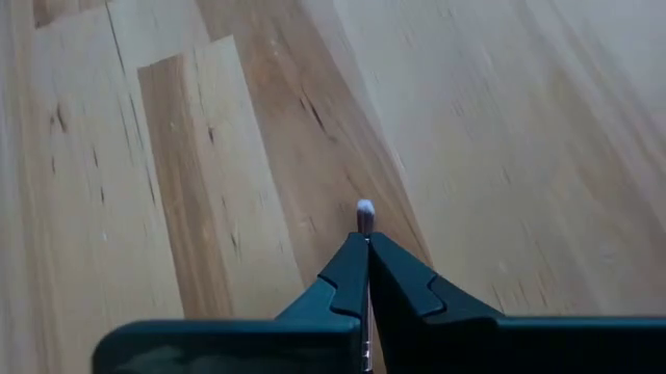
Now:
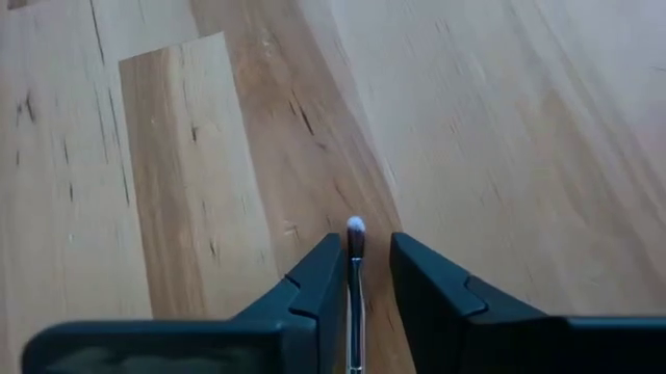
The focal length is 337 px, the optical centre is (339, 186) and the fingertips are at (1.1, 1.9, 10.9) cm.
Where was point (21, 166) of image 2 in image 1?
[56, 173]
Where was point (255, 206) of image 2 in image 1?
[272, 200]
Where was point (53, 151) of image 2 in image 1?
[84, 156]
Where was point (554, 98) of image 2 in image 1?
[561, 78]
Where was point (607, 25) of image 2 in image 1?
out of view
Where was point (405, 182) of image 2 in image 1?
[414, 167]
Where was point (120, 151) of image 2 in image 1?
[143, 154]
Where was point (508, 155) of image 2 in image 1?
[517, 138]
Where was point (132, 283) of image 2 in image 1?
[163, 277]
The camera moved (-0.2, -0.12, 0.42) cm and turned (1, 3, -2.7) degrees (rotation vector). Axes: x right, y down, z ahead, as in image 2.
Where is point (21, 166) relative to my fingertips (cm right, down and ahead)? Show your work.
Match in image 1: (56, 173)
Lens distortion: small
With the camera's turn undone = (56, 173) rotated by (-1, -3, 2.7) degrees = (26, 164)
Shift in x = 26 - 21 = 5 px, too small to triangulate
Depth by eye ≈ 12.4 cm
Right of the camera ≈ -11.9 cm
Down from the camera ≈ -0.7 cm
From the fingertips = (right, down, depth) - fingertips = (-11.9, -0.7, 12.4) - (1.1, 1.9, 10.9) = (-13.0, -2.6, 1.5) cm
Between the fingers? no
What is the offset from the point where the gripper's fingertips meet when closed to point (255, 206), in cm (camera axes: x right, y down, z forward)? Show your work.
Match in image 1: (272, 200)
Lens distortion: small
With the camera's turn undone = (272, 200) rotated by (-1, -3, 2.7) degrees = (253, 202)
Shift in y = 202 - 206 = -4 px, too small to triangulate
Depth by eye ≈ 11.7 cm
Right of the camera = (x - centre x) × depth / focal length = (255 - 339) × 11.7 / 337 = -2.9 cm
Down from the camera = (y - centre y) × depth / focal length = (206 - 186) × 11.7 / 337 = 0.7 cm
From the fingertips = (right, down, depth) - fingertips = (-2.9, 0.7, 11.7) - (1.1, 1.9, 10.9) = (-4.0, -1.2, 0.8) cm
Between the fingers? maybe
